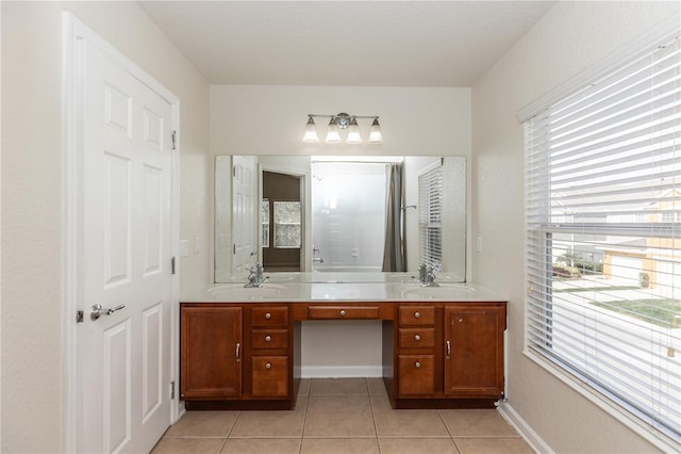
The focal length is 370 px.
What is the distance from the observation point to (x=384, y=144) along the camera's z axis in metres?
3.07

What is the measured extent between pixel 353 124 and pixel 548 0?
1.49 metres

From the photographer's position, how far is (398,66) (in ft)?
8.64

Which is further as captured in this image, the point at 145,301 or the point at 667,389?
the point at 145,301

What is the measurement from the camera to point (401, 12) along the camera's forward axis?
1.96 m

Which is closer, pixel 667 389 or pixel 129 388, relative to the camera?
pixel 667 389

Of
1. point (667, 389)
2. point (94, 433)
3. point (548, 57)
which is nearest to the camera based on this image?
point (667, 389)

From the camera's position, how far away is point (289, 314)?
244 cm

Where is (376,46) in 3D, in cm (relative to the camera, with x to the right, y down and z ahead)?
(23, -114, 233)

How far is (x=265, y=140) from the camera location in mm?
3041

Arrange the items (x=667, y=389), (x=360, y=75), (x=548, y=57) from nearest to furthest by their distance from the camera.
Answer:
1. (x=667, y=389)
2. (x=548, y=57)
3. (x=360, y=75)

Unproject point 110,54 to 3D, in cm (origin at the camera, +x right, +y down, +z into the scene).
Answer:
(-103, -77, 165)

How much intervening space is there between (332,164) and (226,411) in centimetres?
199

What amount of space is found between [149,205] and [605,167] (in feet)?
7.24

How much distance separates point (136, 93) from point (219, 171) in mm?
1162

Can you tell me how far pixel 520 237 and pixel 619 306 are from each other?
79cm

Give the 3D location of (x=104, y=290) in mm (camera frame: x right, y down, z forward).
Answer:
(-1033, 277, 1611)

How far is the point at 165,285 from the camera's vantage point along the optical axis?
7.25ft

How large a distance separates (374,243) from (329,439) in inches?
58.0

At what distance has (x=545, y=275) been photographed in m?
2.05

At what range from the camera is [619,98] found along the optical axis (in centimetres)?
148

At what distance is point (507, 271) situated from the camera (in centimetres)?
246

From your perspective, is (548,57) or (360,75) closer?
(548,57)
